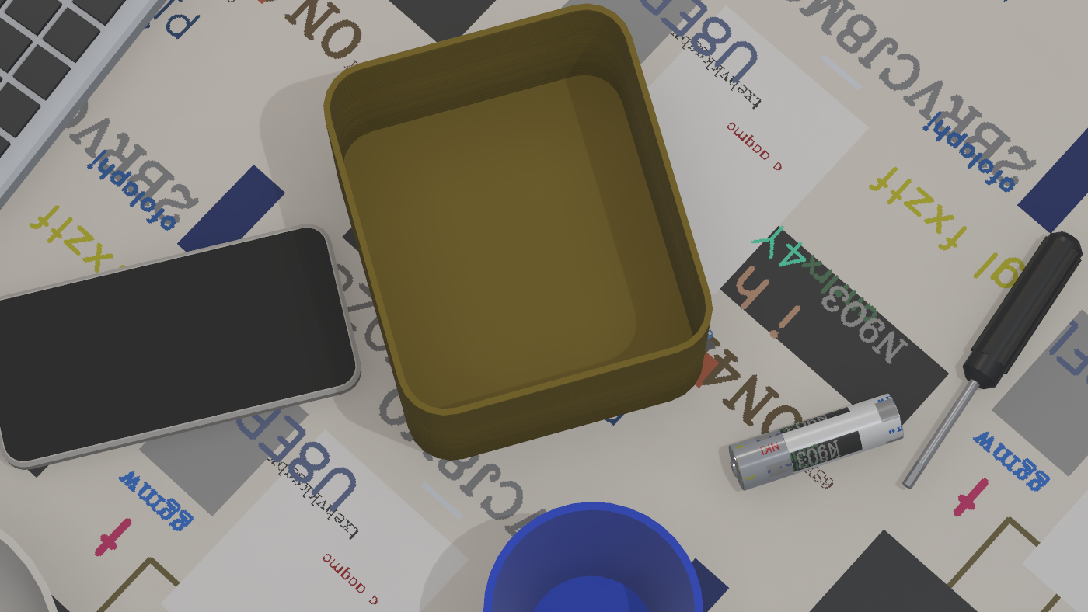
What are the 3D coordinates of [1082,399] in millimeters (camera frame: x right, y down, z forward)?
(208, 36, 1351)

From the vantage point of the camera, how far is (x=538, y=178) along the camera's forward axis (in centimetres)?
137.0

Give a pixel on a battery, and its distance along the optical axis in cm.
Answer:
(816, 442), 132.9 cm

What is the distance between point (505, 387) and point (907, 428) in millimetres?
156

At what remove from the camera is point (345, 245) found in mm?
1367

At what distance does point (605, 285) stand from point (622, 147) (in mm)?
56

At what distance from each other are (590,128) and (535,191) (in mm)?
33

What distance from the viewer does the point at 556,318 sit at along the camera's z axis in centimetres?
135.6

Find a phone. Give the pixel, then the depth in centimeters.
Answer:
(172, 346), 134.9 centimeters

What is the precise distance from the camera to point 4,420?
4.403ft

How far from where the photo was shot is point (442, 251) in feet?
4.471

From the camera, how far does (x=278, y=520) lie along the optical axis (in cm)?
134.1

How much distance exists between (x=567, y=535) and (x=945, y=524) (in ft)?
0.510

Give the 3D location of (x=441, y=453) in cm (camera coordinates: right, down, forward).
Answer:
(-3.9, 5.6, 133.5)

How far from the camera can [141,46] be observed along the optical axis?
138.7cm

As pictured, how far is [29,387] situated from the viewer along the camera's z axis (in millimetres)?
1345
